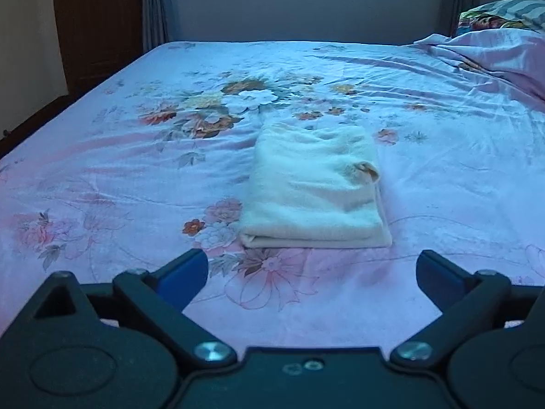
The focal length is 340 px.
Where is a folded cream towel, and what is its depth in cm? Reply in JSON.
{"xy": [316, 189], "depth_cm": 47.2}
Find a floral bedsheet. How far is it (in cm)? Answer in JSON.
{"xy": [462, 154], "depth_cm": 62.4}
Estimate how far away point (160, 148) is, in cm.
63.1
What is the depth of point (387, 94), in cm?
87.2
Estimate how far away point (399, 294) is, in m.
0.357
